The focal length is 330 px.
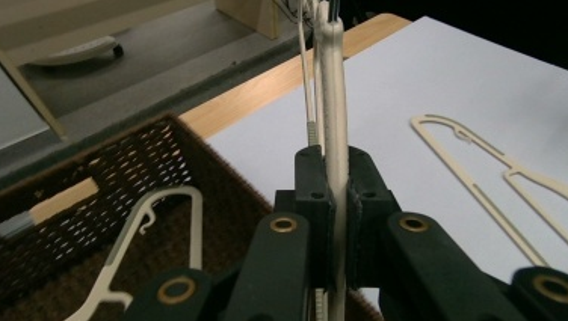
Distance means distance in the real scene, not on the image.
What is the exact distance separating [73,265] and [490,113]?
23.00 inches

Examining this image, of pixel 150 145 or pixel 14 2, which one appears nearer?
pixel 150 145

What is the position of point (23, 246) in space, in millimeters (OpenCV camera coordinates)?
(-236, 78, 306)

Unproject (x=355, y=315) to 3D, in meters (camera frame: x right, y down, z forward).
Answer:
(0.046, 0.100, 0.211)

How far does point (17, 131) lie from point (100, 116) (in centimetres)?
28.6

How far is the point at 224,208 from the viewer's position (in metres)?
0.35

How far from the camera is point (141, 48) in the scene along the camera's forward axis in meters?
1.78

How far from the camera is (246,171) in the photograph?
43.3 centimetres

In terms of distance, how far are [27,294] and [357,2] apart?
156.6cm

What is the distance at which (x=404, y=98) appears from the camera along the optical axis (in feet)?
1.71

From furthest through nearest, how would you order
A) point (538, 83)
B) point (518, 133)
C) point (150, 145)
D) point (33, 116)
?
point (33, 116)
point (538, 83)
point (518, 133)
point (150, 145)

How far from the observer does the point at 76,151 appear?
50.70 inches

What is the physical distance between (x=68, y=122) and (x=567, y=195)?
5.332 feet

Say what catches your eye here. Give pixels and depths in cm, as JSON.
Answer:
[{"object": "basket", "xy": [67, 177], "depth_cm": 29.6}]

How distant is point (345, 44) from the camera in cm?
66.6

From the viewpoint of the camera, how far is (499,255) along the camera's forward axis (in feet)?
1.12

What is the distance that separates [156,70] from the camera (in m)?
1.64

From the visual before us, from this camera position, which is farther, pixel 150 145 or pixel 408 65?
pixel 408 65
